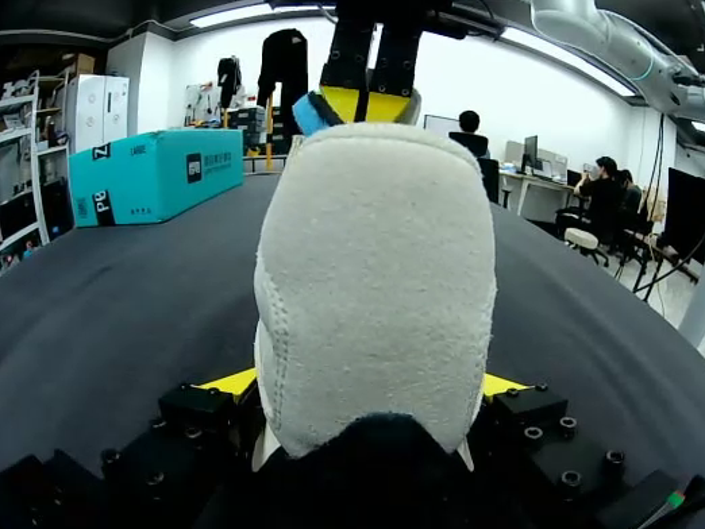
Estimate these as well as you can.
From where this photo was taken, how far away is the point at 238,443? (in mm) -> 65
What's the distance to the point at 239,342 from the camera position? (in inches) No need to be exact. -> 7
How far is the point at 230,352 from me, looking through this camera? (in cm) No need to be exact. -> 16
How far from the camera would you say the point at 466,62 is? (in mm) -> 2559
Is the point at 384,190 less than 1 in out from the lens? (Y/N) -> N
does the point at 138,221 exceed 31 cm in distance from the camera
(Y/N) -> Y
